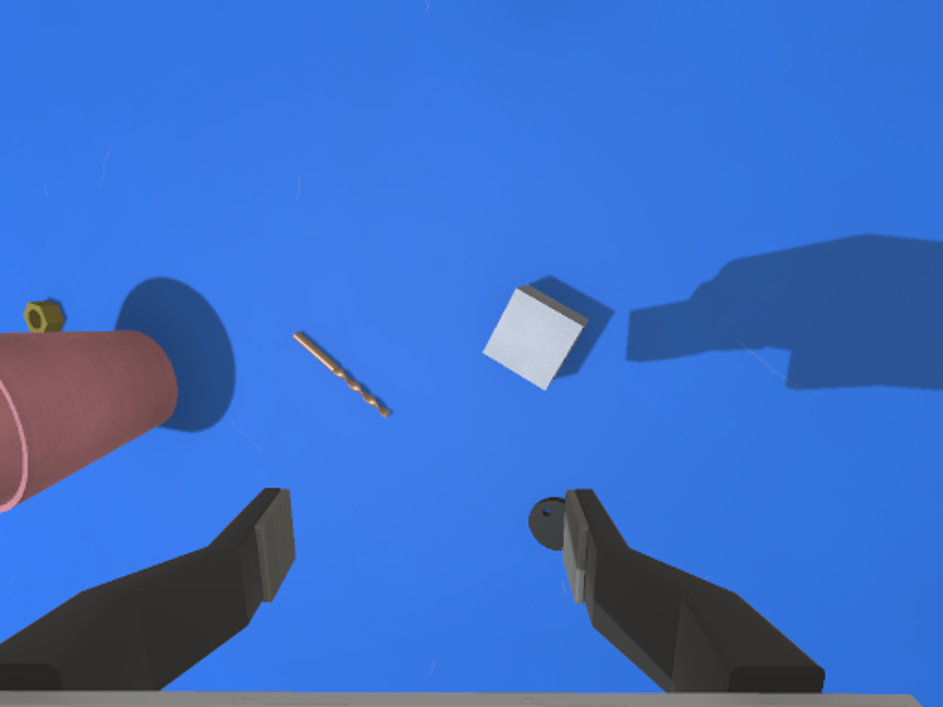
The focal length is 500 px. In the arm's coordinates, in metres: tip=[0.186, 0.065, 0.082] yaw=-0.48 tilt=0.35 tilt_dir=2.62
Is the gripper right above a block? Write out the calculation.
Block: pixel (535, 336)
Going straight down, the gripper lands at: (536, 391)
Offset right in the picture ≈ 0.003 m
Offset up in the picture ≈ 0.027 m
Picture right, in the arm's axes = (cos(yaw), sin(yaw)) = (cos(-0.48), sin(-0.48)) = (0.887, -0.462)
Picture up, in the arm's axes = (-sin(yaw), cos(yaw)) = (0.462, 0.887)
Move = offset right * picture right + offset up * picture up = 0.003 * (0.887, -0.462) + 0.027 * (0.462, 0.887) = (0.015, 0.023) m
Target = tip + move = (0.186, 0.065) + (0.015, 0.023) = (0.201, 0.088) m
Distance to move = sqrt(0.015^2 + 0.023^2) = 0.027 m
Lined up (within 0.02 m)? 0.027 >= 0.02, so no
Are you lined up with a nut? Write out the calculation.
Nut: pixel (43, 317)
Going straight down, the gripper lands at: (536, 391)
Offset right in the picture ≈ -0.307 m
Offset up in the picture ≈ 0.016 m
Picture right, in the arm's axes = (cos(yaw), sin(yaw)) = (cos(-0.48), sin(-0.48)) = (0.887, -0.462)
Picture up, in the arm's axes = (-sin(yaw), cos(yaw)) = (0.462, 0.887)
Move = offset right * picture right + offset up * picture up = -0.307 * (0.887, -0.462) + 0.016 * (0.462, 0.887) = (-0.265, 0.156) m
Target = tip + move = (0.186, 0.065) + (-0.265, 0.156) = (-0.079, 0.221) m
Distance to move = sqrt((-0.265)^2 + 0.156^2) = 0.308 m
Lined up (within 0.02 m)? 0.308 >= 0.02, so no
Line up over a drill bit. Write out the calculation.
Drill bit: pixel (339, 372)
Going straight down, the gripper lands at: (536, 391)
Offset right in the picture ≈ -0.099 m
Offset up in the picture ≈ -0.001 m
Picture right, in the arm's axes = (cos(yaw), sin(yaw)) = (cos(-0.48), sin(-0.48)) = (0.887, -0.462)
Picture up, in the arm's axes = (-sin(yaw), cos(yaw)) = (0.462, 0.887)
Move = offset right * picture right + offset up * picture up = -0.099 * (0.887, -0.462) + (-0.001) * (0.462, 0.887) = (-0.088, 0.045) m
Target = tip + move = (0.186, 0.065) + (-0.088, 0.045) = (0.098, 0.110) m
Distance to move = sqrt((-0.088)^2 + 0.045^2) = 0.099 m
Lined up to begin with (within 0.02 m)? 0.099 >= 0.02, so no
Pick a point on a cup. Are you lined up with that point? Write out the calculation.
Cup: pixel (74, 402)
Going straight down, the gripper lands at: (536, 391)
Offset right in the picture ≈ -0.206 m
Offset up in the picture ≈ -0.011 m
Picture right, in the arm's axes = (cos(yaw), sin(yaw)) = (cos(-0.48), sin(-0.48)) = (0.887, -0.462)
Picture up, in the arm's axes = (-sin(yaw), cos(yaw)) = (0.462, 0.887)
Move = offset right * picture right + offset up * picture up = -0.206 * (0.887, -0.462) + (-0.011) * (0.462, 0.887) = (-0.188, 0.085) m
Target = tip + move = (0.186, 0.065) + (-0.188, 0.085) = (-0.002, 0.150) m
Distance to move = sqrt((-0.188)^2 + 0.085^2) = 0.206 m
Lined up (within 0.02 m)? 0.206 >= 0.02, so no
